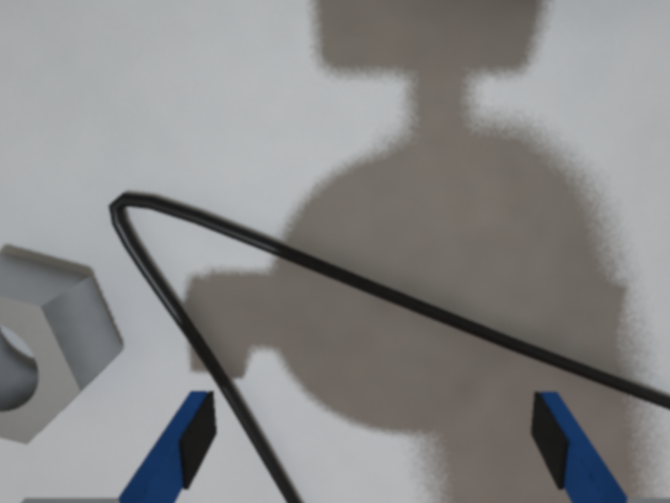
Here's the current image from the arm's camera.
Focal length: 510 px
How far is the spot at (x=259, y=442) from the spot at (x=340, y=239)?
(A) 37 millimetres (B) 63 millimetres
B

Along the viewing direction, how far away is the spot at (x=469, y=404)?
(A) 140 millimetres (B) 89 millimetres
A

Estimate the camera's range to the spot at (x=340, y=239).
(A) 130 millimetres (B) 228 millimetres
A

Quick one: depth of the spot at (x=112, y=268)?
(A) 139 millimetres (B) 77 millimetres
A

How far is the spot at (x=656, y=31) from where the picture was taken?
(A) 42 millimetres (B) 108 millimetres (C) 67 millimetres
B

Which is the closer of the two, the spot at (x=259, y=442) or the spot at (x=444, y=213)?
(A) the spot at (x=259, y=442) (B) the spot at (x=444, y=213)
B

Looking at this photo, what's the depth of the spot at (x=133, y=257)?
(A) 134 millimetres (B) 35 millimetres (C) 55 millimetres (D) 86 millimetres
A

